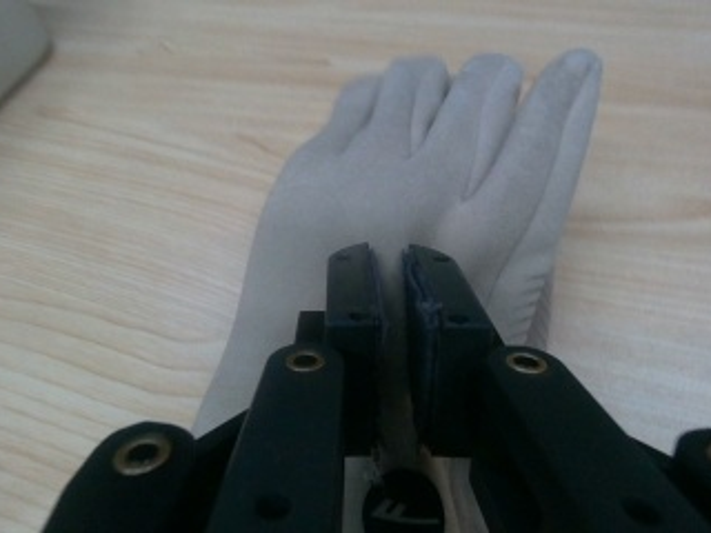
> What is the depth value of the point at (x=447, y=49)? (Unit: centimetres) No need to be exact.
About 24 centimetres
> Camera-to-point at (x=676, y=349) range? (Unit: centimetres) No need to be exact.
About 15 centimetres
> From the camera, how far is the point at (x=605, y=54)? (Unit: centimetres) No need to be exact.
About 22 centimetres
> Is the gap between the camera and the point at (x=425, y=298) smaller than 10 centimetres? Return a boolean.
True
